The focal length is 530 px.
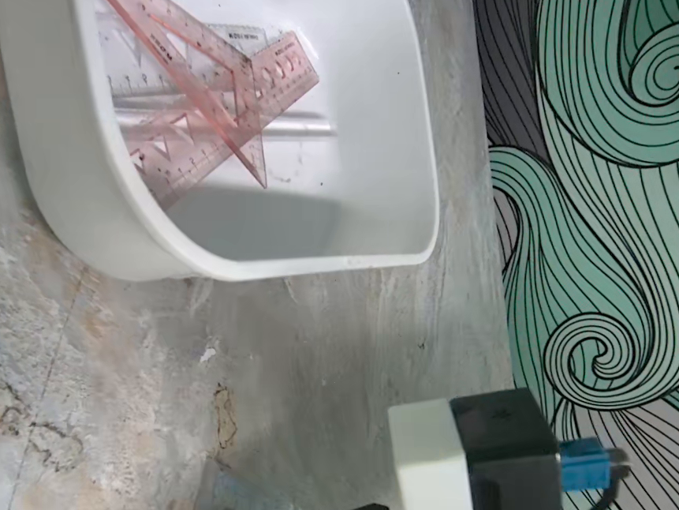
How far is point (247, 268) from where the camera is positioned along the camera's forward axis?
0.171m

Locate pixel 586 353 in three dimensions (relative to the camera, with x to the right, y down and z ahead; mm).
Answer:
(304, 122, 720)

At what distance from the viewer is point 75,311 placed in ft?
0.603

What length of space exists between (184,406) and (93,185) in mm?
111

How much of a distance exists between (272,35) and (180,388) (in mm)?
204

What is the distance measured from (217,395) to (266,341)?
0.157ft

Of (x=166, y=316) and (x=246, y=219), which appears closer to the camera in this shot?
(x=166, y=316)

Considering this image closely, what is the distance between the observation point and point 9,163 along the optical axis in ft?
0.571

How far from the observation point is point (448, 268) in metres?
0.541

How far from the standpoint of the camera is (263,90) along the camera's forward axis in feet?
1.022

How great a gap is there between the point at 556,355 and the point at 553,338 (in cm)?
2.2

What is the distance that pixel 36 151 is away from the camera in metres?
0.162

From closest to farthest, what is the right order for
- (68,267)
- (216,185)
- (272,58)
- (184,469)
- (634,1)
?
(68,267) → (184,469) → (216,185) → (272,58) → (634,1)

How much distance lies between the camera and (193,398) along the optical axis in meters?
0.227

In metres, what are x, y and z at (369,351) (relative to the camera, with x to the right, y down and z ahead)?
(0.019, 0.065, 0.376)

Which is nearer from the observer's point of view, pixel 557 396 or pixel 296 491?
pixel 296 491

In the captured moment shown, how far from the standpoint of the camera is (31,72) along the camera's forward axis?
0.156 meters
